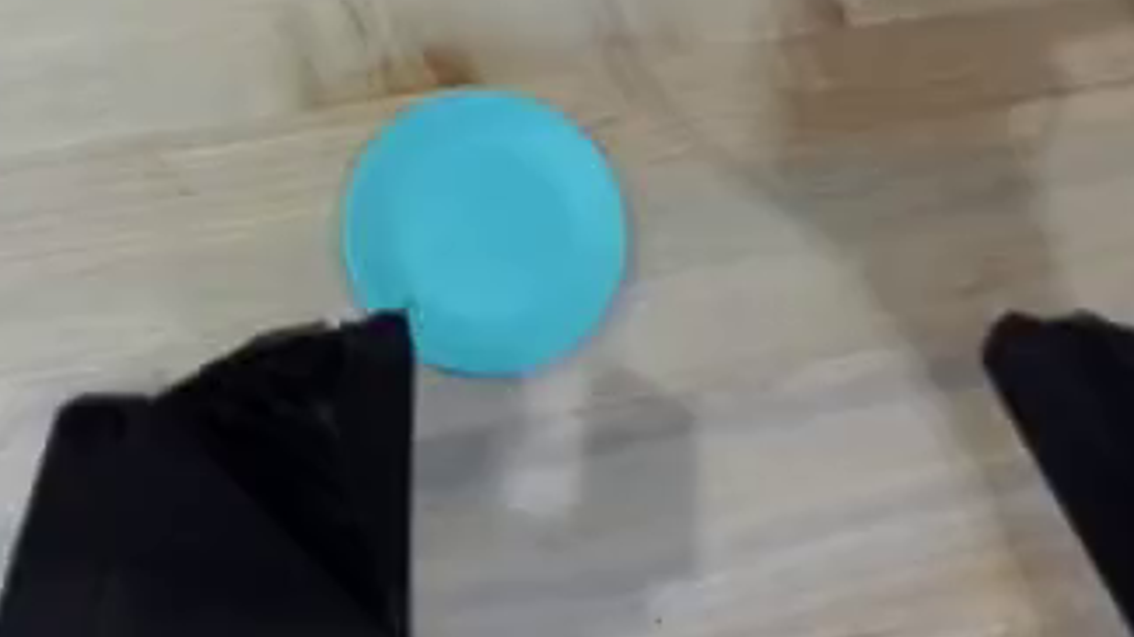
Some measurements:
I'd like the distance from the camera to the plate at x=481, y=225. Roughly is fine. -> About 51 centimeters from the camera.
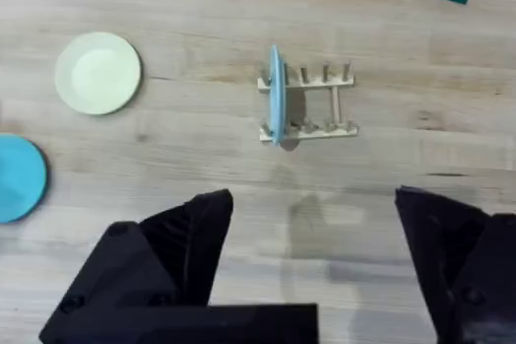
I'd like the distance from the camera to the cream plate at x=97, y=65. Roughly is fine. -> About 49 centimeters from the camera.
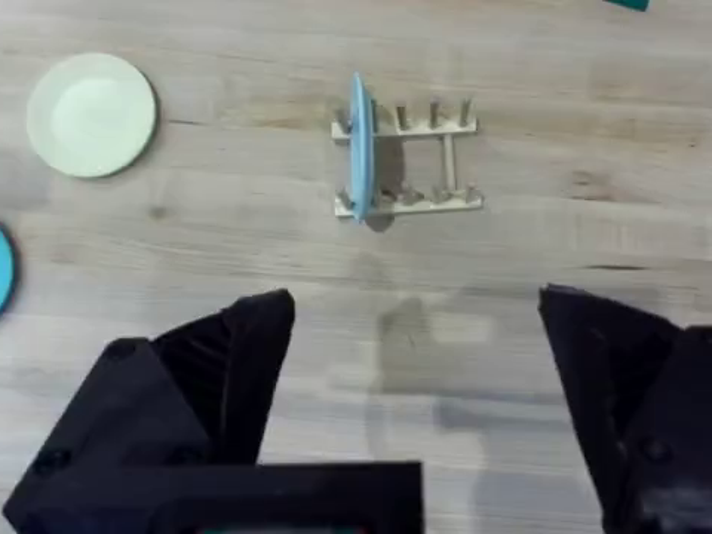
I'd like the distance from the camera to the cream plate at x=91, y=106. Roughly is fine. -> About 49 centimeters from the camera.
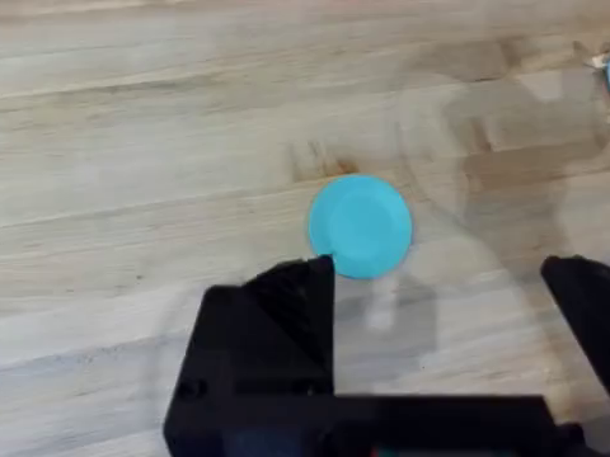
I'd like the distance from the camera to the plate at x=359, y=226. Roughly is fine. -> About 51 centimeters from the camera.
